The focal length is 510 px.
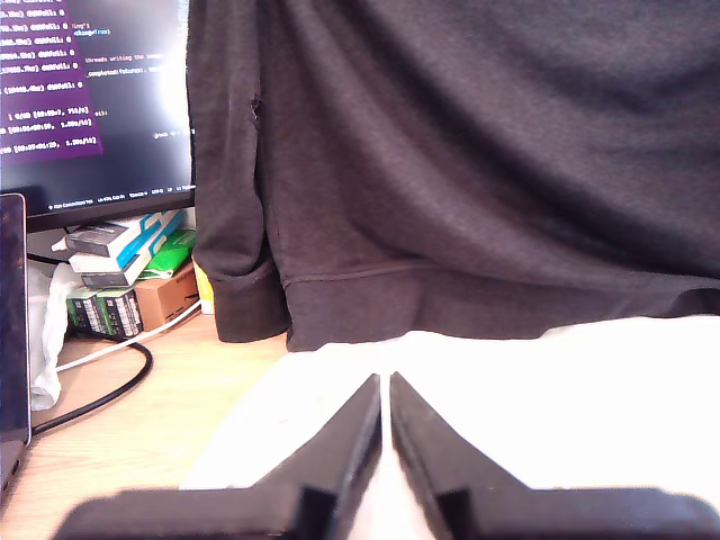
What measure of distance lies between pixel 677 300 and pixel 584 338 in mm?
108

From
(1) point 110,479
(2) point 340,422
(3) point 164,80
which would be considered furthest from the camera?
(3) point 164,80

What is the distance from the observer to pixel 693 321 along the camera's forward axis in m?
0.41

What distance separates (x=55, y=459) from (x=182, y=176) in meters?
0.27

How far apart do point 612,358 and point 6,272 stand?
1.503 feet

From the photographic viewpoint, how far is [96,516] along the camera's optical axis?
0.06 metres

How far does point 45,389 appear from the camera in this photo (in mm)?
411

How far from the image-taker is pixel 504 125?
384 mm

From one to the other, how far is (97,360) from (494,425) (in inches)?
14.71

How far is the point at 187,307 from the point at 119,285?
0.255 feet

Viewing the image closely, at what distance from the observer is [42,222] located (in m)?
0.46

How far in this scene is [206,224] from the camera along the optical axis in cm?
42.7

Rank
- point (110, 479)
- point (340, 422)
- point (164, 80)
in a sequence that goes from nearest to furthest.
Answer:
point (340, 422) → point (110, 479) → point (164, 80)

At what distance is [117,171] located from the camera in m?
0.48

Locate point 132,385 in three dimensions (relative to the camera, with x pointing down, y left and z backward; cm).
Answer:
(9.8, 19.4, -42.8)

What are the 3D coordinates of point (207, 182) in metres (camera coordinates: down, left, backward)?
(-0.070, 0.129, -0.420)

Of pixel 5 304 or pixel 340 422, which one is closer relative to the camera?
pixel 340 422

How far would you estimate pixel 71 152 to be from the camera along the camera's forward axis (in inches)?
18.01

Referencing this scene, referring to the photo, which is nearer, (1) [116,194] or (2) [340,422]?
(2) [340,422]

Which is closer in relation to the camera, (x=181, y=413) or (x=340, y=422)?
(x=340, y=422)

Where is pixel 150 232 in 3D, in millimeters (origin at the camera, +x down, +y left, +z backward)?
(-38, 228, -546)

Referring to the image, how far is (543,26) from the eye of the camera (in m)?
0.38
